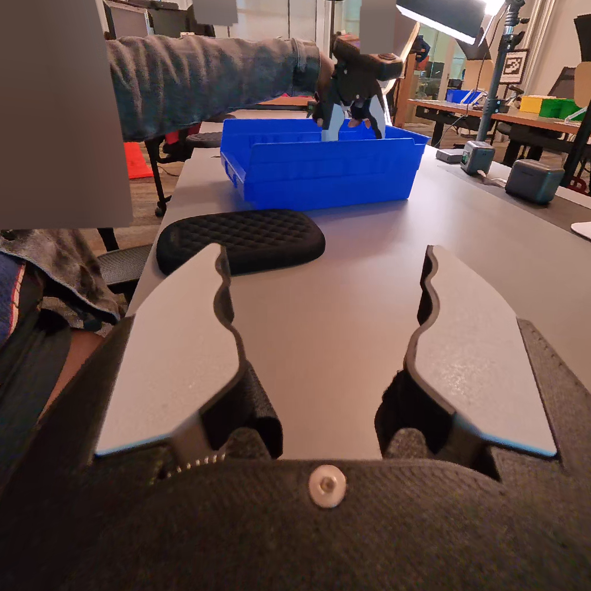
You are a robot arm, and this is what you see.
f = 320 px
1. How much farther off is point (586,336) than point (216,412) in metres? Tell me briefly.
The range offset of point (586,336) beyond point (216,412) is 0.185 m.
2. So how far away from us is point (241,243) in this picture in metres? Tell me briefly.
Point (241,243) appears at a camera distance of 0.353 m.
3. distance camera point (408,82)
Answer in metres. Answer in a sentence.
The estimated depth of point (408,82) from the camera is 3.753 m.
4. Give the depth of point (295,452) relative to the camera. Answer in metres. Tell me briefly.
The depth at point (295,452) is 0.191 m.
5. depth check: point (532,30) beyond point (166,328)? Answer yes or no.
Yes.
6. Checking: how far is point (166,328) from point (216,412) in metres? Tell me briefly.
Between point (166,328) and point (216,412), the distance is 0.029 m.
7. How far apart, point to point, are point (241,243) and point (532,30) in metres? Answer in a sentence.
The actual distance between point (241,243) and point (532,30) is close to 6.533 m.
